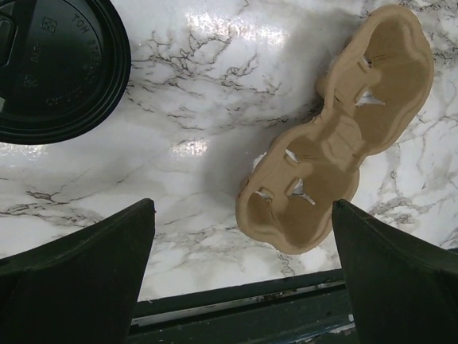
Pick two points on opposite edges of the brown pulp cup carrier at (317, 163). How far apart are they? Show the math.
Real size ~ 21.1 cm
Edges: (261, 240), (420, 24)
Size in the image = sqrt((420 - 261)**2 + (240 - 24)**2) = 268 px
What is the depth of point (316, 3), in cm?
24.6
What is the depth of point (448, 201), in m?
0.441
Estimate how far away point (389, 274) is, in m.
0.086
